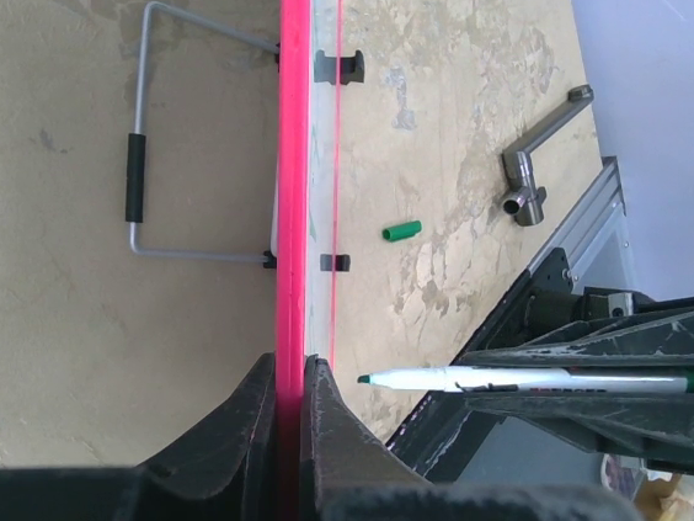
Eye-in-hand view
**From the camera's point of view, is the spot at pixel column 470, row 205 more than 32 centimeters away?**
Yes.

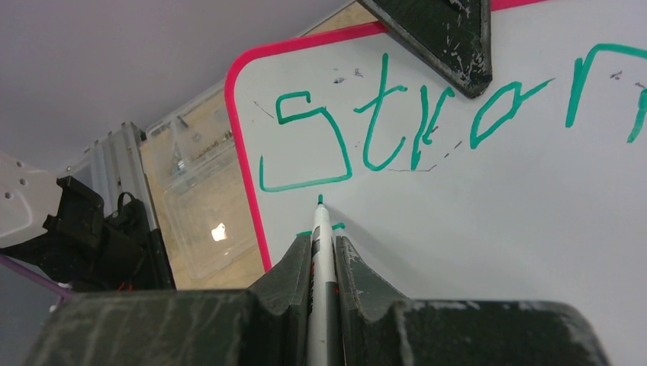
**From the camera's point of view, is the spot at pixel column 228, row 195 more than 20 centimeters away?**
Yes.

